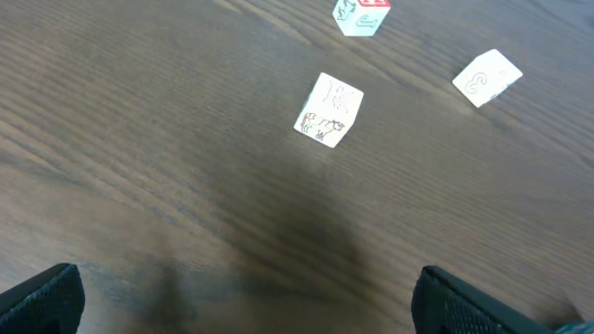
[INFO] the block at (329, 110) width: 3cm
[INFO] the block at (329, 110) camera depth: 22cm
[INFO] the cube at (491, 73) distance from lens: 28cm
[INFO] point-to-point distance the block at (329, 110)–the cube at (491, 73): 16cm
